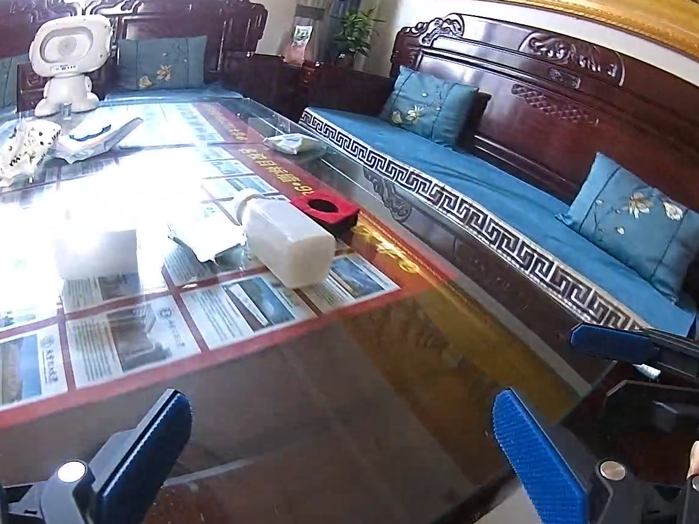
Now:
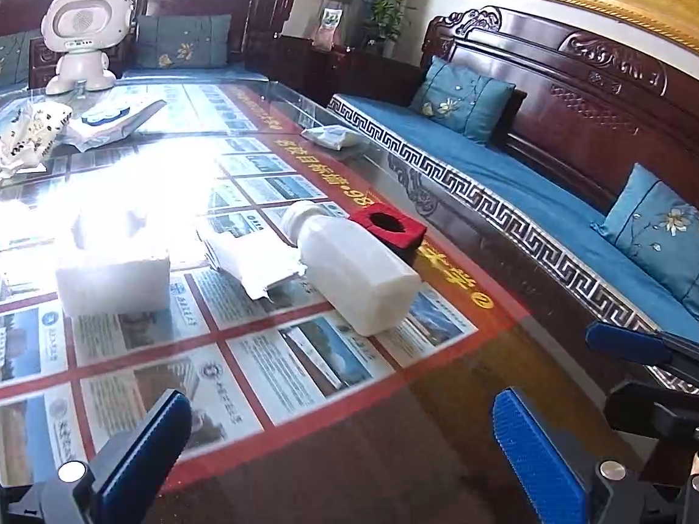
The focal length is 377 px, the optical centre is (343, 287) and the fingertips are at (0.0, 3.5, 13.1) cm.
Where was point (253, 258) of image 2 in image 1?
[206, 235]
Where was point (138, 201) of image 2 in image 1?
[118, 201]
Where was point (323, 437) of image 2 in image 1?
[249, 359]
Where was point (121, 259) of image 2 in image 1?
[100, 231]
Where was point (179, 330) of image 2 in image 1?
[145, 287]
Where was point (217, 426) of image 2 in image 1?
[165, 349]
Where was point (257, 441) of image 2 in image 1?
[195, 360]
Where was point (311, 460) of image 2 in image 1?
[235, 374]
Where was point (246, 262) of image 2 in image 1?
[200, 238]
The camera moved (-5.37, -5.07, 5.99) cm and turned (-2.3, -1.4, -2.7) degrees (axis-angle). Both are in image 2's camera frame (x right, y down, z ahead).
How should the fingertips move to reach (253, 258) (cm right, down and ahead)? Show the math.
Same point in image 1: (206, 235)
Lens distortion: too large to triangulate
Estimated depth ≈ 30.7 cm
Right of the camera ≈ -7.5 cm
Down from the camera ≈ -2.4 cm
Offset = (right, down, depth) − fingertips = (-7.5, -2.4, 30.7) − (0.0, 3.5, 13.1) = (-7.5, -5.9, 17.6) cm
Would closing now pinch that exact spot? no
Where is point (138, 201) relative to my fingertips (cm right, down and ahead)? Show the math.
Same point in image 1: (118, 201)
Lens distortion: too large to triangulate
Estimated depth ≈ 25.4 cm
Right of the camera ≈ -15.8 cm
Down from the camera ≈ -6.6 cm
Offset = (right, down, depth) − fingertips = (-15.8, -6.6, 25.4) − (0.0, 3.5, 13.1) = (-15.8, -10.1, 12.3) cm
Would closing now pinch that exact spot? no
